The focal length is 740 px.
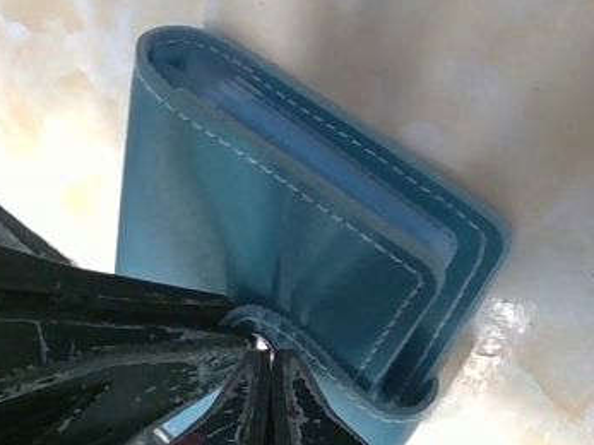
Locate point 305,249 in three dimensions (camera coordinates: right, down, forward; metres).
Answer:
(0.001, 0.005, 0.130)

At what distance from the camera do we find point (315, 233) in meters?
0.13

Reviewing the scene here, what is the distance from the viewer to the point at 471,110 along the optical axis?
122 mm

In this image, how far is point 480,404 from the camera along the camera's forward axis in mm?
150

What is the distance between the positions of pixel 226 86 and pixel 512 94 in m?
0.05

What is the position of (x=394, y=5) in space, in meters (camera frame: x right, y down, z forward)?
(0.016, -0.035, 0.122)

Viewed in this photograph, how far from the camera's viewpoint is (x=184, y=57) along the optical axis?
0.464 feet

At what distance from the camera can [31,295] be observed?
11.5 centimetres

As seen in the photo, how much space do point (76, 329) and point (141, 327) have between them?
0.045 feet

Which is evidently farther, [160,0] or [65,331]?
[160,0]

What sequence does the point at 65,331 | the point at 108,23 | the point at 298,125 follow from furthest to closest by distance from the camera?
the point at 108,23 → the point at 298,125 → the point at 65,331

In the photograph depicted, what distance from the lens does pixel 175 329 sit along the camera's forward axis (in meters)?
0.14

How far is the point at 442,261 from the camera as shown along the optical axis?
12.3 centimetres

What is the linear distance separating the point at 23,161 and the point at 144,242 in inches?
3.14

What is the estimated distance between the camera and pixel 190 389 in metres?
0.14

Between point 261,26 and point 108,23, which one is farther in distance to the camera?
point 108,23

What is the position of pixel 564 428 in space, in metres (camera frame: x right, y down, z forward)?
(0.051, 0.039, 0.139)

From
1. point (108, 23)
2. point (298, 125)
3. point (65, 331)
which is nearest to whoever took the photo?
point (65, 331)

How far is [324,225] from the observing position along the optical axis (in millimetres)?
126

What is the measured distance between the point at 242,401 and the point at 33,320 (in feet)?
0.11

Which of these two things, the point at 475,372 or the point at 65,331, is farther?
the point at 475,372

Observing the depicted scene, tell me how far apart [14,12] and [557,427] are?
0.517 ft
